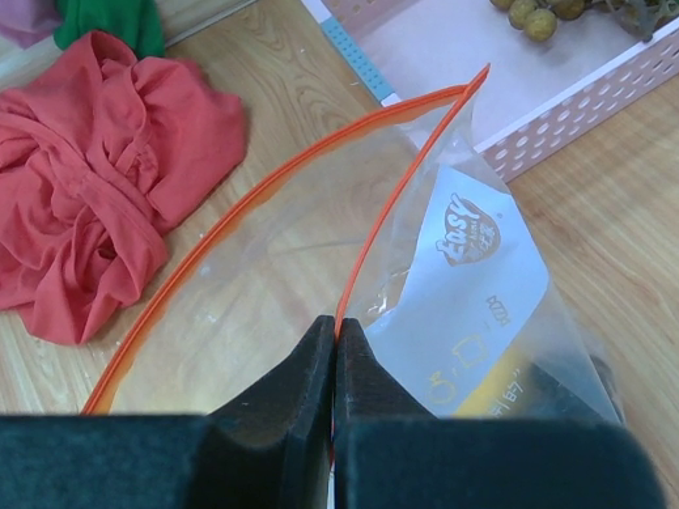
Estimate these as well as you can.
Between the surface at 666,363 and the surface at 288,4, which is at greater depth? surface at 288,4
Estimate the distance between the camera and the surface at 58,117. Use cm. Digits only. 41.5
Straight-line distance, the surface at 58,117 to the surface at 211,343 (cm)? Digits only. 23.1
